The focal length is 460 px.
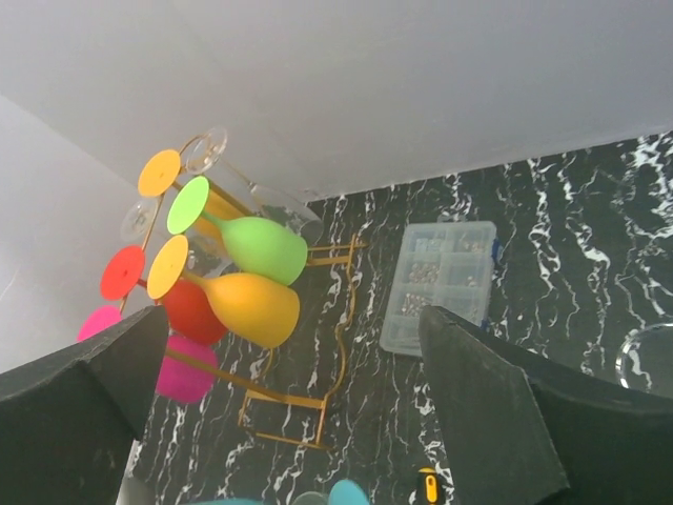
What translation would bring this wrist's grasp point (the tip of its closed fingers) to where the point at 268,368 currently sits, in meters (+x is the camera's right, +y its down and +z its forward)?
(-0.098, 0.182, 0.634)

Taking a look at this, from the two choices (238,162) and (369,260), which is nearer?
(369,260)

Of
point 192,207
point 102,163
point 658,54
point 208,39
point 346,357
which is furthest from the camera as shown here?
point 102,163

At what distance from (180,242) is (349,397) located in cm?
35.9

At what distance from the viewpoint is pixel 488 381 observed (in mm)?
99

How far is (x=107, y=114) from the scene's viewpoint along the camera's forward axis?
0.787 metres

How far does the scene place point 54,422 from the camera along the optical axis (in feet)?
0.251

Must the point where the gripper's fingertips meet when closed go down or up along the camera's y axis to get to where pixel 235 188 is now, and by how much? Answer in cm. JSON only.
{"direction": "up", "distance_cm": 10.0}

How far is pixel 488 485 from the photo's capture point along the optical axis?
0.099 m

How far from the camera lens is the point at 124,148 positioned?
34.27 inches

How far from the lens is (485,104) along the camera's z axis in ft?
2.152

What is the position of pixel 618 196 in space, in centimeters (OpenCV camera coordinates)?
(37.1, -7.4, 63.2)

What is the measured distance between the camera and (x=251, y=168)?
874 millimetres

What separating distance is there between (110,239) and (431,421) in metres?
0.720

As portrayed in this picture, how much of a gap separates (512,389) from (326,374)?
0.659m

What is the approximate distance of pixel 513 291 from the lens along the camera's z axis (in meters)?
0.640

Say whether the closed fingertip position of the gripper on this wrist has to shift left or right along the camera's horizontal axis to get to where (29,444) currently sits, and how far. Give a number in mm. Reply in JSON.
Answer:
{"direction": "left", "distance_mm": 29}

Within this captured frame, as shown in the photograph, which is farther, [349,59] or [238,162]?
[238,162]

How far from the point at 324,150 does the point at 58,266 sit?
546 mm

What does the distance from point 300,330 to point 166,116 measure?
0.441m

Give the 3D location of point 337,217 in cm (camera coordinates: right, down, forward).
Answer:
(-0.1, -6.7, 87.2)

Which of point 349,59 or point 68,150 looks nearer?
point 349,59

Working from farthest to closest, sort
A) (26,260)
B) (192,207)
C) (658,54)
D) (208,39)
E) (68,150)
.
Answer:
(68,150), (26,260), (208,39), (658,54), (192,207)

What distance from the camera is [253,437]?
2.415 ft

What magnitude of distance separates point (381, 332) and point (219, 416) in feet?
1.094

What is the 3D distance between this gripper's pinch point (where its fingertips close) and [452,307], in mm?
521

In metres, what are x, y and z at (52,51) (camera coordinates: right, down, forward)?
(-0.444, -0.315, 0.673)
